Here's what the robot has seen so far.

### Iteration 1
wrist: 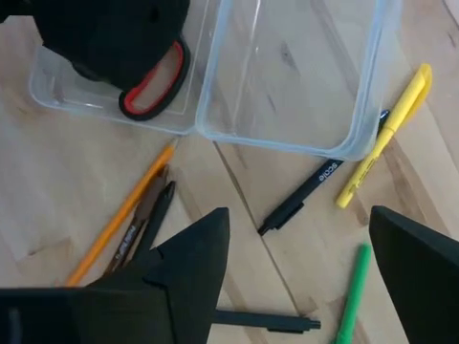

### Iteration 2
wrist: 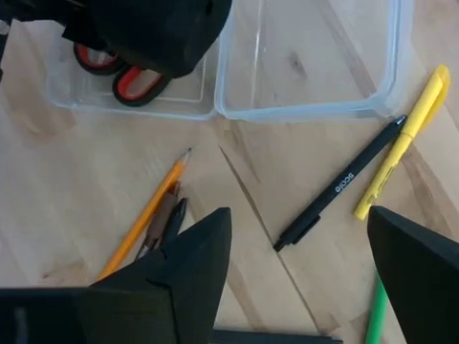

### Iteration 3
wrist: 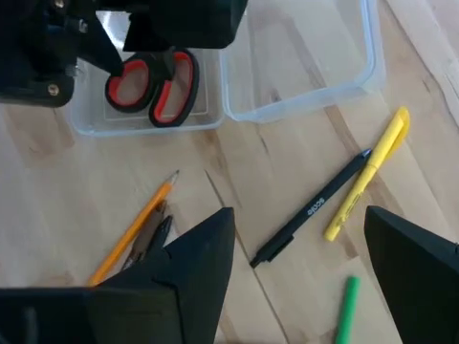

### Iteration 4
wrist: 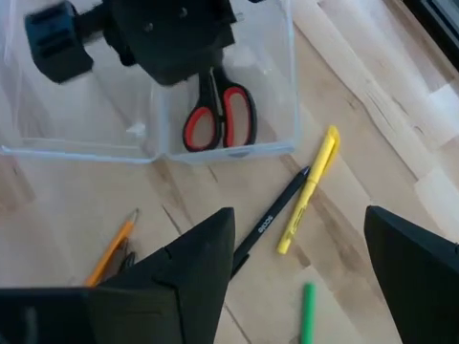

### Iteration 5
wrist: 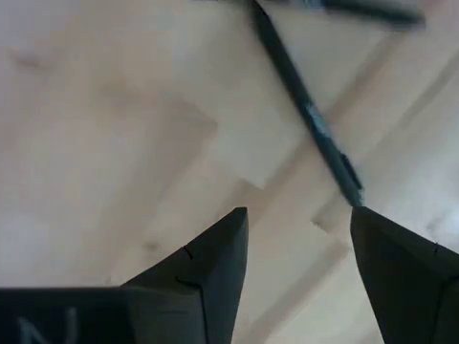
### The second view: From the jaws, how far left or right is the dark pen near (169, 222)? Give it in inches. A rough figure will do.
4in to the left.

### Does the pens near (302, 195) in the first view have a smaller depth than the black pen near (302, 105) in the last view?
No.

